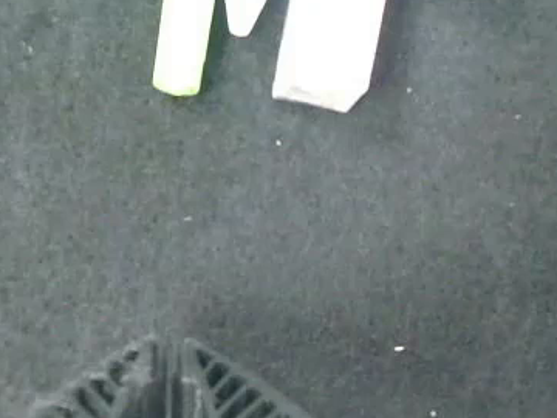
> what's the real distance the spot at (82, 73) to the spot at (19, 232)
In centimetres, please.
Best guess: 3.6 centimetres.
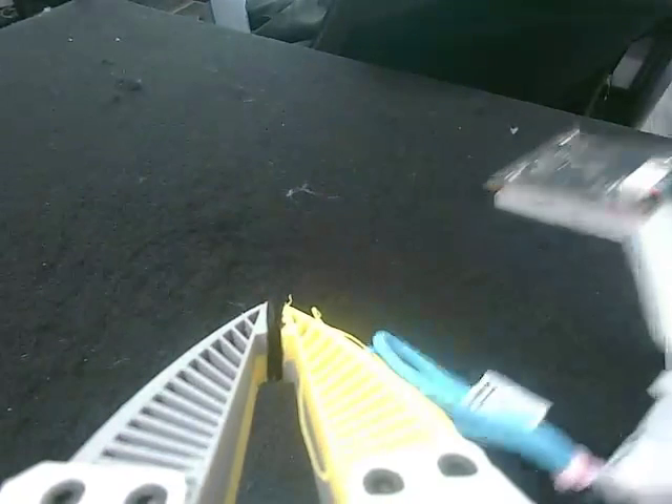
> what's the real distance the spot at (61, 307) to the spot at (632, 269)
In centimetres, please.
Best guess: 32.1 centimetres.
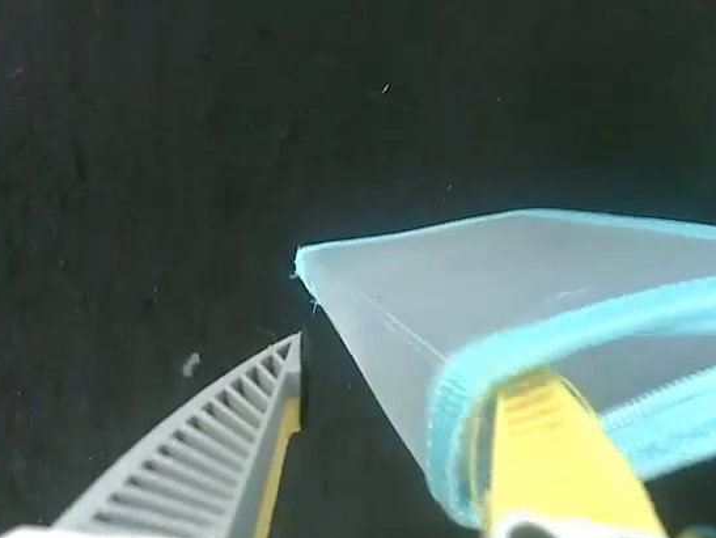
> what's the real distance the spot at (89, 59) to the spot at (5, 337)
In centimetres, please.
Best guess: 15.9 centimetres.
